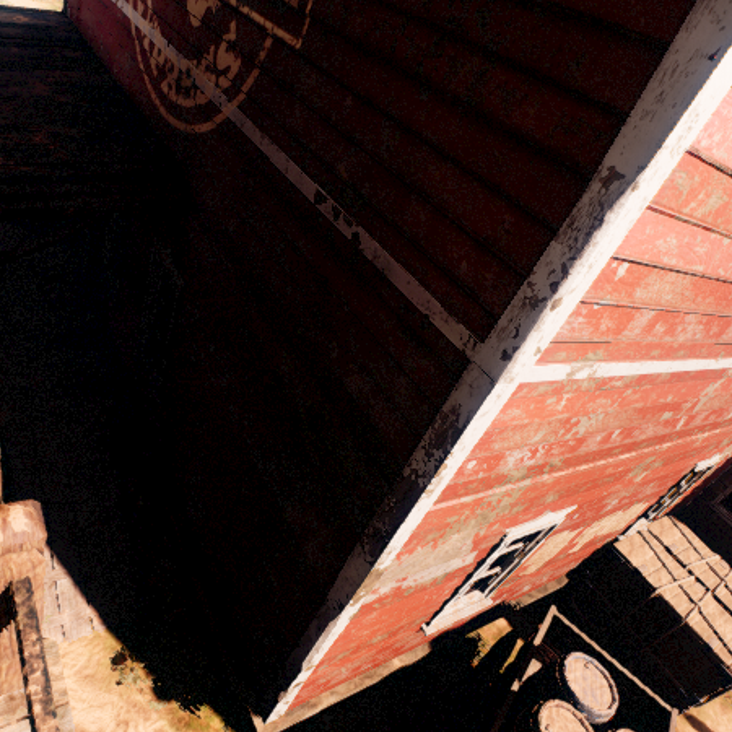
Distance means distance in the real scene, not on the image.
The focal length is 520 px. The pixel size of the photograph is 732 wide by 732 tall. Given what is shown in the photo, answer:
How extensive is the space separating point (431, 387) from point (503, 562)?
3348mm

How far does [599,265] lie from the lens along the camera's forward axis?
217 centimetres

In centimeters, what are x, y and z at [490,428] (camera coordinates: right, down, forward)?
(64, 34, 269)

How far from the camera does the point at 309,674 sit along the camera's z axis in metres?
3.95

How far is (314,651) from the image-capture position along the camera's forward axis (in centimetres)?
366

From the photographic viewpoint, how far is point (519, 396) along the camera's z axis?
2.62 metres

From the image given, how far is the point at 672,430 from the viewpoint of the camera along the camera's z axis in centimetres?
478

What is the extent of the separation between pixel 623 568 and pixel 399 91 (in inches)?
274

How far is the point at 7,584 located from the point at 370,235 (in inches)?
93.8

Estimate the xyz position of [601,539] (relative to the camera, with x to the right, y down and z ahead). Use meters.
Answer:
(3.20, 2.40, 6.93)

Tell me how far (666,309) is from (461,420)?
1.31 m

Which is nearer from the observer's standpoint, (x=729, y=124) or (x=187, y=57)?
(x=729, y=124)

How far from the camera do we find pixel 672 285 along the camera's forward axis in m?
2.73

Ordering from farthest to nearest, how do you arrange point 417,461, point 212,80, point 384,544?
point 212,80 → point 384,544 → point 417,461

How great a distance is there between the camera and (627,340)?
2873 mm

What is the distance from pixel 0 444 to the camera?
585cm

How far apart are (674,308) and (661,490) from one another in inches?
191

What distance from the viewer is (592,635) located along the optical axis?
7.53m

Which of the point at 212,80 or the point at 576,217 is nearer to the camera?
the point at 576,217

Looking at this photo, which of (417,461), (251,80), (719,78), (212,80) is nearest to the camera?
(719,78)

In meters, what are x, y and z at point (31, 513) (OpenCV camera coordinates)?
(-1.00, 0.45, 1.49)

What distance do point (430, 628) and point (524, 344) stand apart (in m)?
3.79

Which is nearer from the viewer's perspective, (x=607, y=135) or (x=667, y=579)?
(x=607, y=135)
